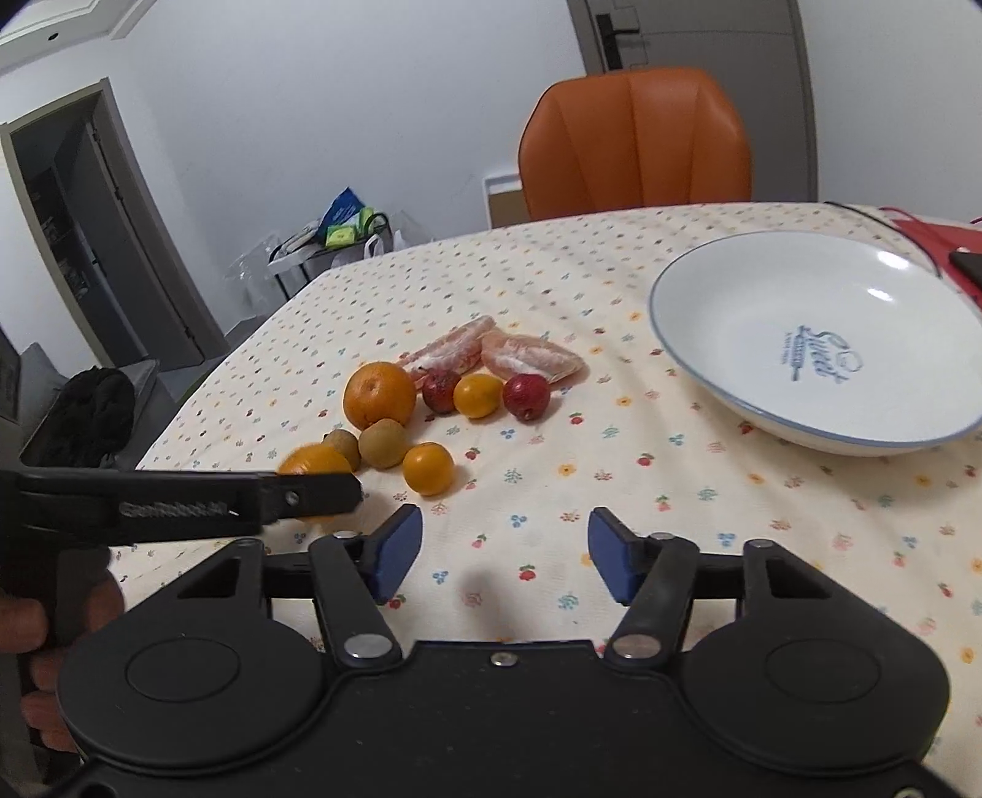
If the robot was trying to centre the white plate located at x=836, y=344, did its aim overshoot to the left? yes
After exchanging the two side halves of this picture, would the left half contain the part of the white plate located at x=836, y=344? yes
